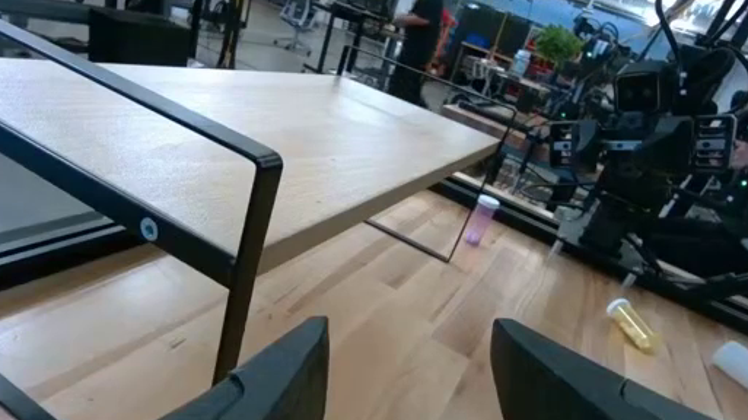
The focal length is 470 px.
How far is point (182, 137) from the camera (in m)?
0.210
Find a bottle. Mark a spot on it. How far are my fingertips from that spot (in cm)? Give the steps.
Where the fingertips would meet: pixel (420, 342), depth ≈ 11.0 cm
Bottle: pixel (621, 312), depth ≈ 53.1 cm
Forward = object depth − fingertip depth = 53.1 − 11.0 = 42.1 cm
Right of the fingertips ≈ 26.7 cm
Down from the fingertips ≈ 4.1 cm
Straight-line distance = √(forward² + right² + down²) = √(42.1² + 26.7² + 4.1²) = 50.0 cm
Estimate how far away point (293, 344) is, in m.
0.088
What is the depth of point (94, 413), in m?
0.248
